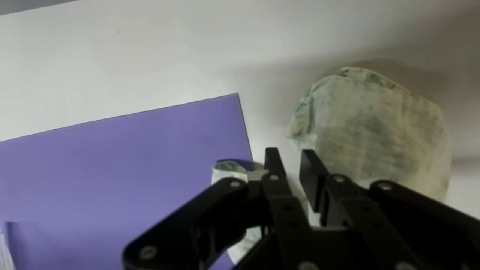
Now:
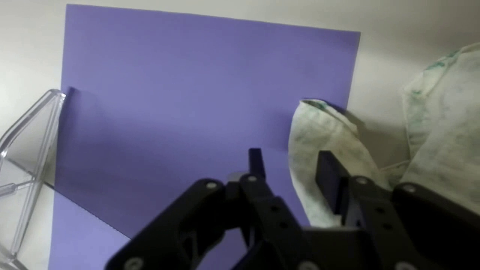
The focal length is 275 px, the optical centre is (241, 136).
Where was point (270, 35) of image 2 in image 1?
[161, 120]
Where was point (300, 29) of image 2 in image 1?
[185, 106]
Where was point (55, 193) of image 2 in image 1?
out of view
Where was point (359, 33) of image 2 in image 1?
[237, 94]
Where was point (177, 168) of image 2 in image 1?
hidden
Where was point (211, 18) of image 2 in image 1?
[103, 122]
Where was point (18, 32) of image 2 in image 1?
out of view
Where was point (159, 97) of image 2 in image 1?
[89, 204]
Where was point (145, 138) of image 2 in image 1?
[93, 243]
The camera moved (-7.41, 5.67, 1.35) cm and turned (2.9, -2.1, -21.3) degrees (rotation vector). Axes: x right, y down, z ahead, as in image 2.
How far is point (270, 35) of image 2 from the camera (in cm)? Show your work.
Match in image 1: (161, 120)
Lens distortion: small
Without the rotation = (161, 120) rotated by (-2.9, 2.1, 21.3) degrees = (180, 108)
Disparity in x = 180 - 270 = -90 px
Pixels from centre = 180 - 241 = -61 px
Depth = (focal length * move right - pixels from centre * move ahead) / disparity = (275 * (-7.41) - (-61) * 1.35) / (-90) = (-2037.75 - (-82.35)) / (-90) = -1955.4 / (-90) = 21.7 cm
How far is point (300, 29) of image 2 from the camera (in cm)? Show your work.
Match in image 1: (185, 106)
Lens distortion: small
Without the rotation = (185, 106) rotated by (-2.9, 2.1, 21.3) degrees = (207, 104)
Disparity in x = 207 - 300 = -93 px
Pixels from centre = 207 - 241 = -34 px
Depth = (focal length * move right - pixels from centre * move ahead) / disparity = (275 * (-7.41) - (-34) * 1.35) / (-93) = (-2037.75 - (-45.9)) / (-93) = -1991.85 / (-93) = 21.4 cm
